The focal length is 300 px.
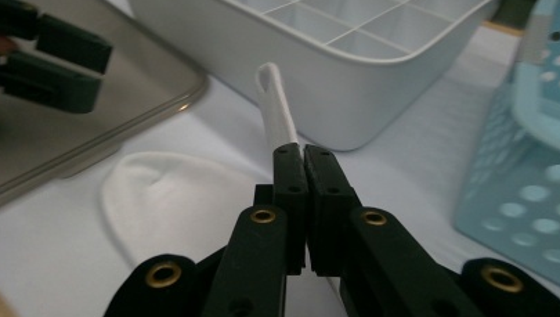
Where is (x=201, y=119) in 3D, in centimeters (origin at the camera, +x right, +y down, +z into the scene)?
(-6.1, -3.0, 23.3)

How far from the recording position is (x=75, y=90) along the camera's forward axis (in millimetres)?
156

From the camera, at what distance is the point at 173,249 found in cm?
16.5

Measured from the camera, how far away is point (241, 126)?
0.230 m

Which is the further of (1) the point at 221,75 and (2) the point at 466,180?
(1) the point at 221,75

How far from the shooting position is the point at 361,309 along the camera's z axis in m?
0.068

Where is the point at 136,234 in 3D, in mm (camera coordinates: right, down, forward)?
(-82, 43, 169)

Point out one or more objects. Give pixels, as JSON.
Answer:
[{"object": "white sock", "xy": [278, 107]}]

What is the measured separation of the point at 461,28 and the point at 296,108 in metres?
0.130

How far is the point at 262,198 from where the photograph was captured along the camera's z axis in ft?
0.284

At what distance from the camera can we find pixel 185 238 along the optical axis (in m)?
0.170

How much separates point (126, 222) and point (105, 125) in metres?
0.084

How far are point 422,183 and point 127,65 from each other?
0.860ft

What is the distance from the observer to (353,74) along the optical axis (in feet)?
0.532

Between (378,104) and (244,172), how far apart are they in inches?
3.79

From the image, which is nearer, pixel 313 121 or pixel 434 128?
pixel 313 121

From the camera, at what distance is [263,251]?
6.0 cm

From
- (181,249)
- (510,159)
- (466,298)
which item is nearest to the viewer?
(466,298)
